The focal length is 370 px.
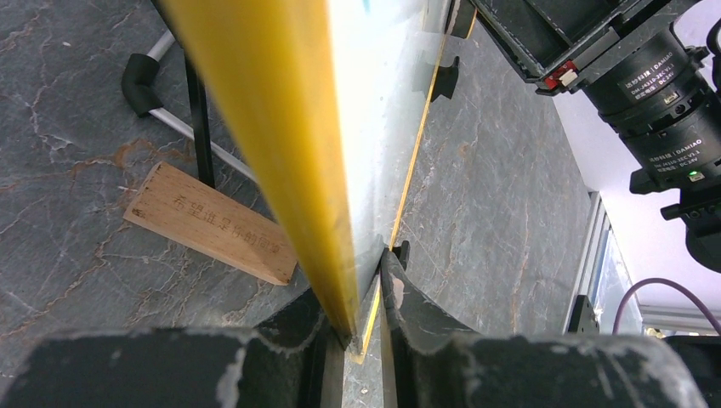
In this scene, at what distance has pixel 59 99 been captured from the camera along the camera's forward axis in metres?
0.136

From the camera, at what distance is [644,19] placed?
0.705 feet

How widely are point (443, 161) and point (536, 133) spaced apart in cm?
21.3

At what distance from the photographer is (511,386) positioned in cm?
3.0

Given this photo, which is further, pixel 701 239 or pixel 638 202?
pixel 638 202

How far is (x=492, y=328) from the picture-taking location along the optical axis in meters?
0.329

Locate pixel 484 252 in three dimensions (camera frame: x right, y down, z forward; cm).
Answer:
(10.7, 4.3, 33.4)

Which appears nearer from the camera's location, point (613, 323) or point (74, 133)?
point (74, 133)

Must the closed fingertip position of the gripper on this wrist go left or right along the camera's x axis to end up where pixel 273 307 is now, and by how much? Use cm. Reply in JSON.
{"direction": "left", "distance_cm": 4.5}

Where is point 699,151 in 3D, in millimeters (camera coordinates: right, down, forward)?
(219, -35, 238)

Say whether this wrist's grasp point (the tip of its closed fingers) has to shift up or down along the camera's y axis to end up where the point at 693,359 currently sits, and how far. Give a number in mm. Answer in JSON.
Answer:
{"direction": "down", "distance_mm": 128}

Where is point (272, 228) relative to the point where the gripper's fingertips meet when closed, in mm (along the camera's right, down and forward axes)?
(-42, -8, 25)

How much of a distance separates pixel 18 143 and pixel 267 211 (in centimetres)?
9.8

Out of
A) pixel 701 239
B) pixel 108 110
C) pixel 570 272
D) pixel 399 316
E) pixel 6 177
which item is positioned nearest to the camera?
pixel 399 316

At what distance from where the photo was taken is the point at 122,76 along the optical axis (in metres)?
0.151

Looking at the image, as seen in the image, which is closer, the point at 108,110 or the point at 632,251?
the point at 108,110

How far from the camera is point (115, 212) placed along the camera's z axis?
0.473ft

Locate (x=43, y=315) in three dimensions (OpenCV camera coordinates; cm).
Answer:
(-11.2, 3.9, 12.7)

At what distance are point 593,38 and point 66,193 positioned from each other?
0.931ft

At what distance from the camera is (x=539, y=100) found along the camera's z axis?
0.473m

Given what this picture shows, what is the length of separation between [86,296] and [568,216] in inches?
20.68

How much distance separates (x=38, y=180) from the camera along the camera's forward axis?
13.0 cm

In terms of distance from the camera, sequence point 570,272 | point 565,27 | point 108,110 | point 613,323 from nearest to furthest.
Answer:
1. point 108,110
2. point 565,27
3. point 570,272
4. point 613,323

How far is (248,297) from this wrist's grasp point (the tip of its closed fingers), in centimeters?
6.7

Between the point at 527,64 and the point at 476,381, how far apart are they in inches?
10.17

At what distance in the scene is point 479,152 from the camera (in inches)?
13.74
